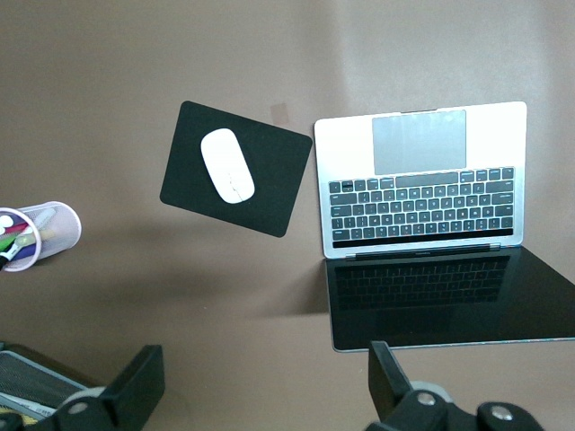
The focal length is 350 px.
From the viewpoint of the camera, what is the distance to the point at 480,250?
528 mm

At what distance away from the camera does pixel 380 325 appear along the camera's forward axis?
1.273 feet

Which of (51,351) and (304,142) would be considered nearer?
(304,142)

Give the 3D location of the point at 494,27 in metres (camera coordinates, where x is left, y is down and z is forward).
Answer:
(-0.283, -0.267, 0.479)

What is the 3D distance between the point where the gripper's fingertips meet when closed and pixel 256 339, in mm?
440

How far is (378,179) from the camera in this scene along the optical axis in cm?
51.8

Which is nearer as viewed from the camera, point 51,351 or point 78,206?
point 78,206

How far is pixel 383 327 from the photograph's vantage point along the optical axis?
0.38 metres

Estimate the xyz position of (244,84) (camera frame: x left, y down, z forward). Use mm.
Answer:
(67, -198, 510)

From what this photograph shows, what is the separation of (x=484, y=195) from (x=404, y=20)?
27.7 centimetres

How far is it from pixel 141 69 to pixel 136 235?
0.837ft

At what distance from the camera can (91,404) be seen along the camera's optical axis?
105 mm

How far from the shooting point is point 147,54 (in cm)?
51.0

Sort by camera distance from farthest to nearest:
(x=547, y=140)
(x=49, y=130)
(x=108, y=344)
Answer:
(x=108, y=344), (x=49, y=130), (x=547, y=140)

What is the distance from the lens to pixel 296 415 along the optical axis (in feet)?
1.97

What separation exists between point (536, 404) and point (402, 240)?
36.4 centimetres

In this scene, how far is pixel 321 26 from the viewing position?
491 millimetres

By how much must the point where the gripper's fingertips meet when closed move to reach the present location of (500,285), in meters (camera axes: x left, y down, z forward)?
(-0.275, 0.021, 0.269)

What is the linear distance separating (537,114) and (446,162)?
0.468 feet

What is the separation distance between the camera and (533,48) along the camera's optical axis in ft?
1.58

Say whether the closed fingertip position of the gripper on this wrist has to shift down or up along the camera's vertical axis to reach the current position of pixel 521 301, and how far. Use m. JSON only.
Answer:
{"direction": "down", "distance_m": 0.032}

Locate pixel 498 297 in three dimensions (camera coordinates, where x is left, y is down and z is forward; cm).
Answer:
(-24.8, 9.3, 41.2)

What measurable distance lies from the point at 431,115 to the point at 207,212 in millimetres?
365

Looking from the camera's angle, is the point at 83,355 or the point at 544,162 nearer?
the point at 544,162

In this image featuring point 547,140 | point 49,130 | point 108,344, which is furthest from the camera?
point 108,344

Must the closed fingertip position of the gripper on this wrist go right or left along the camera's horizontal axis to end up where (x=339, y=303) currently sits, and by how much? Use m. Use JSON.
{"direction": "right", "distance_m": 0.072}

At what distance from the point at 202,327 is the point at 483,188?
49.3cm
